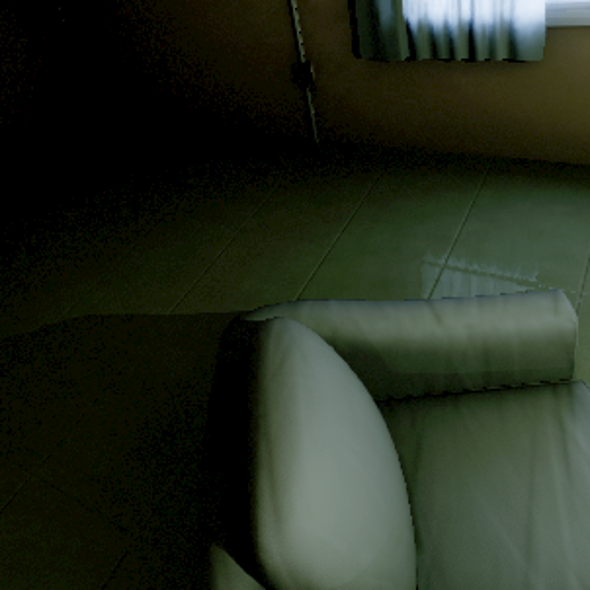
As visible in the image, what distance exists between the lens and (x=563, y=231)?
284 cm

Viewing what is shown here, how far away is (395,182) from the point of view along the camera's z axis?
3.29 metres

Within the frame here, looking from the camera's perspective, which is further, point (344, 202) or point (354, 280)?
point (344, 202)

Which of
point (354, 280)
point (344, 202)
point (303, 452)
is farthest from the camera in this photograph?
point (344, 202)

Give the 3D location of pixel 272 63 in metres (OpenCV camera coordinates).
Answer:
(-0.13, -1.37, 3.50)

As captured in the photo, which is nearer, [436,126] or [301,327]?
[301,327]

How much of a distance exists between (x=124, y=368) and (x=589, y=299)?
1.80 m

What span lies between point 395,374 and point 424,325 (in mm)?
160

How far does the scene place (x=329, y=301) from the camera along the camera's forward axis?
166cm

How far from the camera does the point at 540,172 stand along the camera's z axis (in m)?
3.16

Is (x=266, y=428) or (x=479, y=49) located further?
(x=479, y=49)

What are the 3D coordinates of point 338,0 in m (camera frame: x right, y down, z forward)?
(0.23, -1.52, 3.06)

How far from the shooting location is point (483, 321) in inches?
64.0

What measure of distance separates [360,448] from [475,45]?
2269 mm

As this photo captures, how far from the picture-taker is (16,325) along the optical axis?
2903 mm

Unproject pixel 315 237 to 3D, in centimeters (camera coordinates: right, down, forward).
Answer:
(9, -30, 306)

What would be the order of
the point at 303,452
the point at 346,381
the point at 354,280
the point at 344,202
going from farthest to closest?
the point at 344,202 → the point at 354,280 → the point at 346,381 → the point at 303,452

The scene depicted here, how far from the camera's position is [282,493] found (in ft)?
3.76

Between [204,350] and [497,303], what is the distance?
4.33 feet

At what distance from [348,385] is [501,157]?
2330mm

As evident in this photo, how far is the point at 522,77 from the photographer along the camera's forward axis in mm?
2970

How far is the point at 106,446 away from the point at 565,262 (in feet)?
6.29

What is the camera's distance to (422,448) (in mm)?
1620
